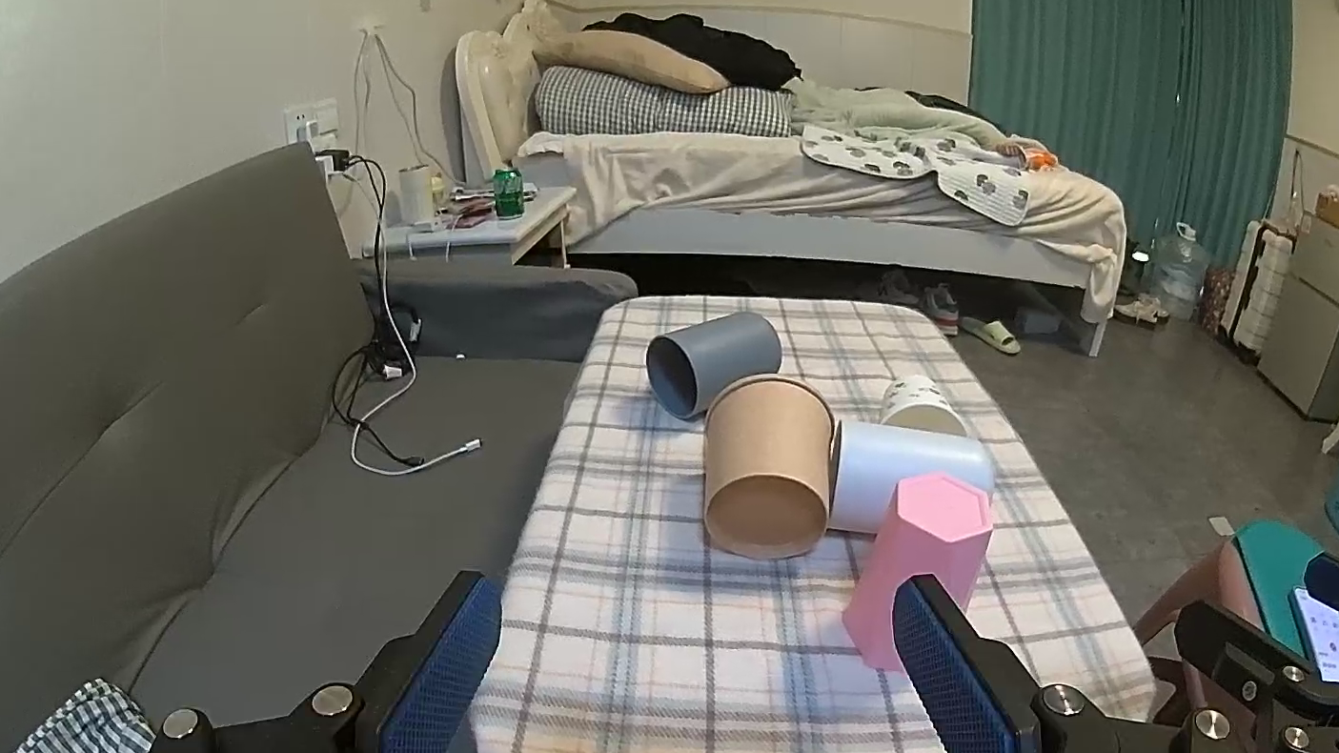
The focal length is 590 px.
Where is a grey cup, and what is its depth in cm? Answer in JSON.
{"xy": [693, 362], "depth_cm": 45.5}
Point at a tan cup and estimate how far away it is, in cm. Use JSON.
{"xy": [766, 427], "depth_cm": 34.8}
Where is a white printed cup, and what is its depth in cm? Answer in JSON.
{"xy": [915, 401], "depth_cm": 39.4}
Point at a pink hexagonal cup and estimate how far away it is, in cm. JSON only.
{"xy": [936, 530], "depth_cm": 24.6}
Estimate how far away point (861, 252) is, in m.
1.649
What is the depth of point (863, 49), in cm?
253.2
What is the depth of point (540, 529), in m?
0.379
